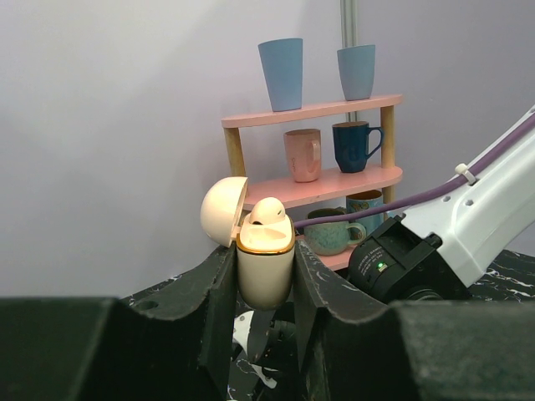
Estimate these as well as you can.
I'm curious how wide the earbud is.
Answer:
My estimate is 0.014 m.
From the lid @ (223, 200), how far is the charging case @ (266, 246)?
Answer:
Close to 0.028 m.
